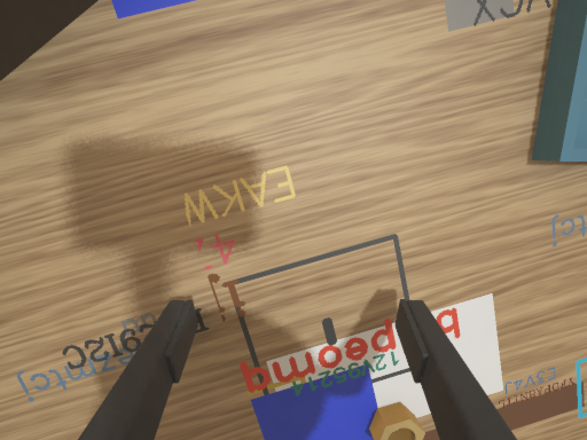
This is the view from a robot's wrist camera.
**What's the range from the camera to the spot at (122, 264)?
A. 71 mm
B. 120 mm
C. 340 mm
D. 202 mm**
B.

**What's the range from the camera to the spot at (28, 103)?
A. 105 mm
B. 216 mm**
A.

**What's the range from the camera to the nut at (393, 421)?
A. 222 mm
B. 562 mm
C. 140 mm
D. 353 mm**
C.

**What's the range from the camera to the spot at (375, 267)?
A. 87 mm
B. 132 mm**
B.

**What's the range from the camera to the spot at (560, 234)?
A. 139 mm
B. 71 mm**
A.

